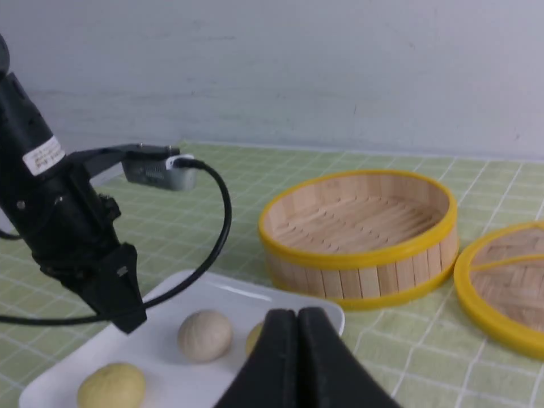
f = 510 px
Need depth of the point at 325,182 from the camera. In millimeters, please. 669 mm.
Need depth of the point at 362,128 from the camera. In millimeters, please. 909 mm.
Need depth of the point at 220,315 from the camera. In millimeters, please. 497 mm.
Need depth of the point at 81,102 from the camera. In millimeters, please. 1335 mm.
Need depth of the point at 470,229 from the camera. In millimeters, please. 620 mm.
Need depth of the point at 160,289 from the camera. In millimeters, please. 586 mm.
